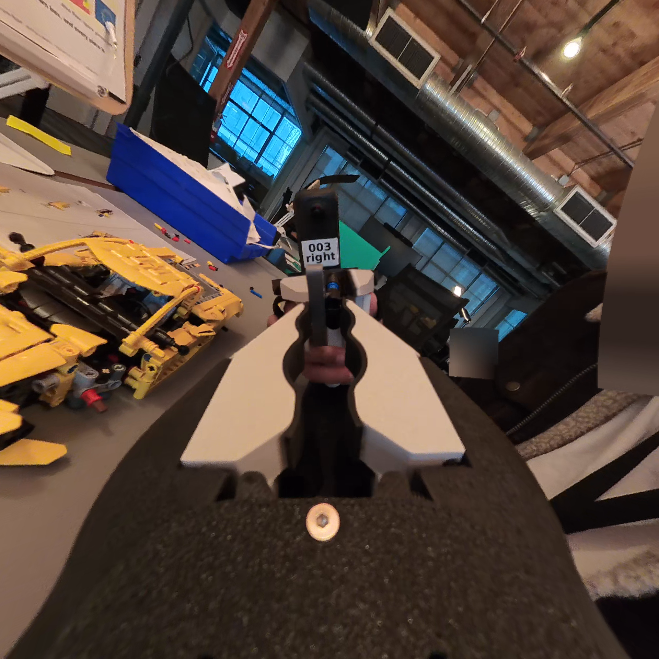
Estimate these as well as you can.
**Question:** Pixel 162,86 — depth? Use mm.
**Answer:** That's 1071mm.

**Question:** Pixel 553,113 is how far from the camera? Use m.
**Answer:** Its depth is about 3.16m.

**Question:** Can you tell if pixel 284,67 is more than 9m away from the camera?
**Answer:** No

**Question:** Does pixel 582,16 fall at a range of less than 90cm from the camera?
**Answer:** No

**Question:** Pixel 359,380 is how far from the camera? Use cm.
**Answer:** Depth: 9cm.

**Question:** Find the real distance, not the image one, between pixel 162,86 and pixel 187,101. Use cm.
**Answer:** Somewhere around 17cm.

